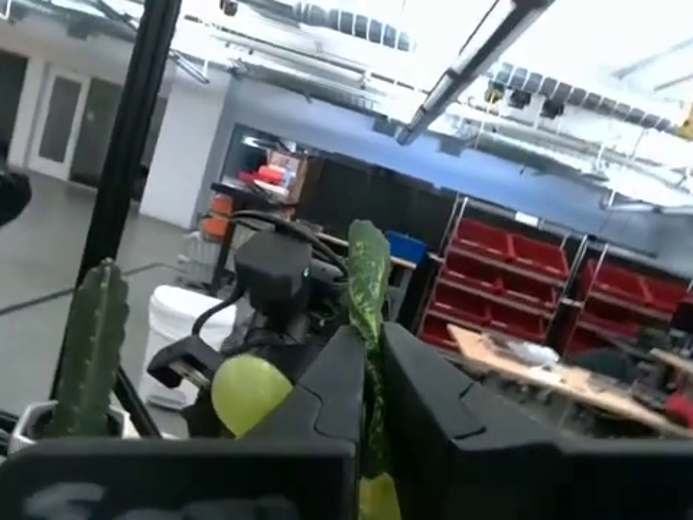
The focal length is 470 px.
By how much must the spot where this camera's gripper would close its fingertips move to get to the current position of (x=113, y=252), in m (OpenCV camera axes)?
(-0.327, -0.030, 0.516)

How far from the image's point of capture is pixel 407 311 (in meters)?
4.558

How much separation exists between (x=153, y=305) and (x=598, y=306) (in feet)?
13.293

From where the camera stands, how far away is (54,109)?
4.942 meters

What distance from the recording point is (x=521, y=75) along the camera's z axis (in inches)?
157.75

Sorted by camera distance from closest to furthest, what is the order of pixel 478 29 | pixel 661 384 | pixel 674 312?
pixel 478 29 → pixel 661 384 → pixel 674 312

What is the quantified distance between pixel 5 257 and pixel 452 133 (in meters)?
4.272

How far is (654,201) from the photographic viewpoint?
481.5 cm

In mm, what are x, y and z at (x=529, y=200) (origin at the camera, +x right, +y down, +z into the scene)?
(1870, -616, 4906)

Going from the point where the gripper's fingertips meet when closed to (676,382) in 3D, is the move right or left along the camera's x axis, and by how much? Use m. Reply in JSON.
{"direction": "right", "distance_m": 2.251}

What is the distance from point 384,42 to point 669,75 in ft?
7.267

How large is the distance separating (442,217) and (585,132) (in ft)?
5.209

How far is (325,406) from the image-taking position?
6.6cm

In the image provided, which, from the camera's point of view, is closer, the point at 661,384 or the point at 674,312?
the point at 661,384

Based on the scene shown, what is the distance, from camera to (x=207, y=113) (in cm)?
539.7

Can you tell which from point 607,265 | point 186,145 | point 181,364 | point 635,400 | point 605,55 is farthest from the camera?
point 186,145

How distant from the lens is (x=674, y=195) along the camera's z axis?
480.8 cm

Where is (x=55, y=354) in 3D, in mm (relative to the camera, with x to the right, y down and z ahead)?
(-1673, 544, 2568)

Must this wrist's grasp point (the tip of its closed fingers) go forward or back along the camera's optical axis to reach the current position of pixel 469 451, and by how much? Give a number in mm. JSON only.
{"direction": "back", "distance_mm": 55}

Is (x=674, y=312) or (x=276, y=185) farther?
(x=674, y=312)

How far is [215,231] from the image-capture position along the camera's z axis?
2.614 meters

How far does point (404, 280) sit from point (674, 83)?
265.5cm

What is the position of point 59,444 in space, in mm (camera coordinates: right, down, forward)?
(-22, 14, 34)

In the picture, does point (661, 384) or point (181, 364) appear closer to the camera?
point (181, 364)

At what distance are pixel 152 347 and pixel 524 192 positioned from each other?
398.3 centimetres

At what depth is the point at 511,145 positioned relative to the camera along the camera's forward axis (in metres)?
4.854

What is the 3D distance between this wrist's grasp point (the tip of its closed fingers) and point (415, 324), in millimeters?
4517
